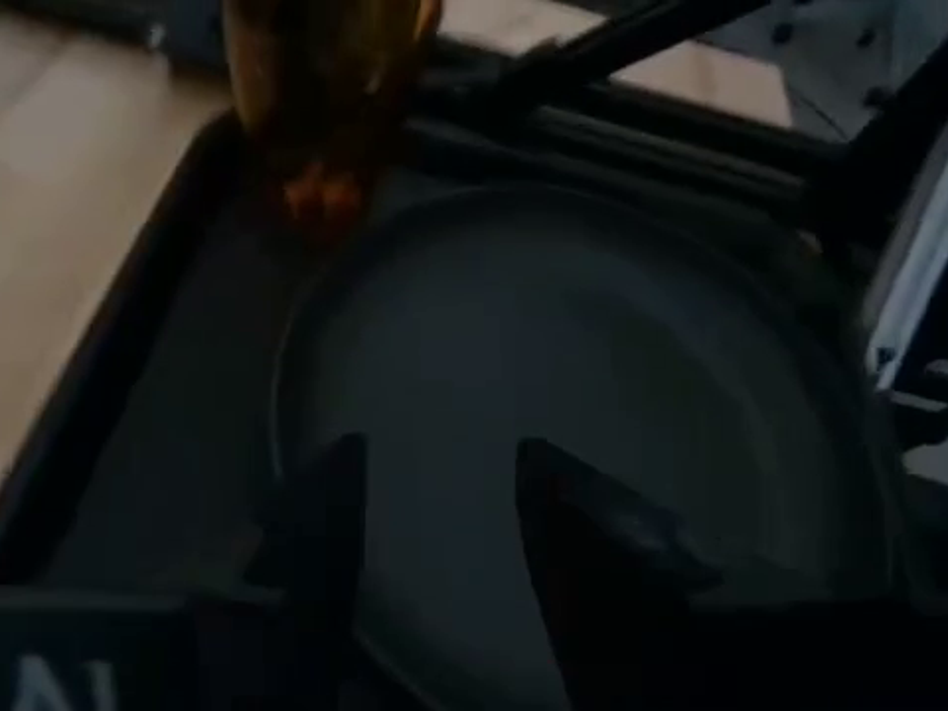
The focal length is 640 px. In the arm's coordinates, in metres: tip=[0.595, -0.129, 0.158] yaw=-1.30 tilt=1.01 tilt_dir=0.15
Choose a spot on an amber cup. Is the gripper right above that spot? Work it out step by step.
Amber cup: at (328, 89)
Going straight down, the gripper lands at: (347, 660)
Gap right in the image ≈ -0.029 m
Gap up in the image ≈ 0.199 m
Image right, in the arm's axes = (cos(yaw), sin(yaw)) = (cos(-1.30), sin(-1.30)) = (0.267, -0.964)
Image up, in the arm's axes = (-sin(yaw), cos(yaw)) = (0.964, 0.267)
Move = gap right · image right + gap up · image up = -0.029 · (0.267, -0.964) + 0.199 · (0.964, 0.267) = (0.184, 0.081) m
Goal = tip + move = (0.595, -0.129) + (0.184, 0.081) = (0.779, -0.048) m
Distance to move = √(0.184² + 0.081²) = 0.201 m
Lined up (within 0.02 m)? 0.201 ≥ 0.02, so no
